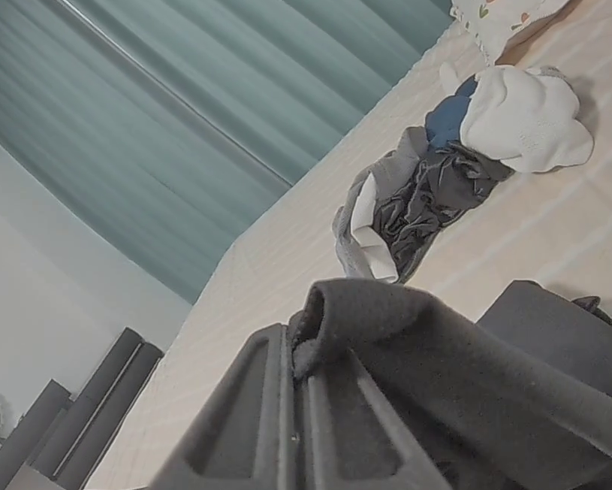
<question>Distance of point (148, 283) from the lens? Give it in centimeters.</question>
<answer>around 311.3 centimeters</answer>
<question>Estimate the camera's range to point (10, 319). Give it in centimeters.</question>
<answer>around 257.4 centimeters</answer>
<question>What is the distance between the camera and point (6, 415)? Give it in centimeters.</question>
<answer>around 232.5 centimeters</answer>
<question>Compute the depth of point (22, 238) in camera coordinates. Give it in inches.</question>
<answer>around 101.5 inches</answer>
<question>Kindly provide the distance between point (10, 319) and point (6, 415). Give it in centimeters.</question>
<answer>around 70.6 centimeters</answer>
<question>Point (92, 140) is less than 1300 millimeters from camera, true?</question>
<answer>no</answer>
